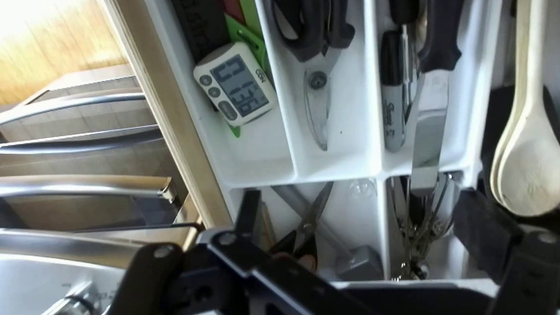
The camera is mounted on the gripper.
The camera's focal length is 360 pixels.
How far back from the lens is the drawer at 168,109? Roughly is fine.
around 34cm
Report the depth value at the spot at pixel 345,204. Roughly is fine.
around 45cm
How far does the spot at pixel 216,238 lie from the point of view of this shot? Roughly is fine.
around 12cm
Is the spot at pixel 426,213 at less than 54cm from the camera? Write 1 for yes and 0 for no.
1
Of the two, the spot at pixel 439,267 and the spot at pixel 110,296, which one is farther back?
the spot at pixel 439,267
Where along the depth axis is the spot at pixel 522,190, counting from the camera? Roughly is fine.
around 34cm
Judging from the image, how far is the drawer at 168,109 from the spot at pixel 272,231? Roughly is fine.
around 24cm
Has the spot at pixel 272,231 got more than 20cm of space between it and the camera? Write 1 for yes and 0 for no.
1
